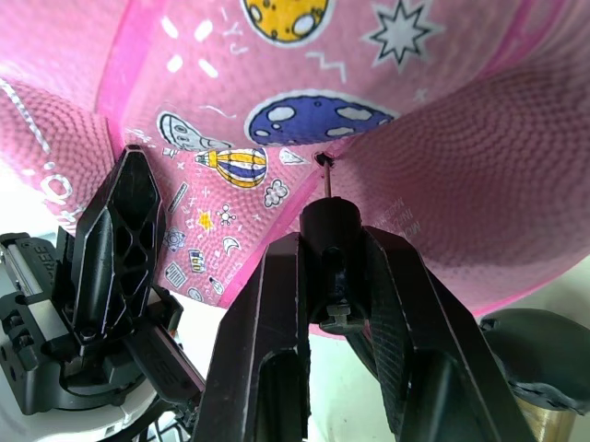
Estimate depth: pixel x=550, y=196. Approximately 2.9 inches.
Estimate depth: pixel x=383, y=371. Approximately 3.0 inches.
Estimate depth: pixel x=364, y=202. Approximately 4.7 inches.
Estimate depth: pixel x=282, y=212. Approximately 5.1 inches.
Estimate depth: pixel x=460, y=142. Approximately 3.4 inches.
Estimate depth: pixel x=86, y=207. Approximately 4.5 inches.
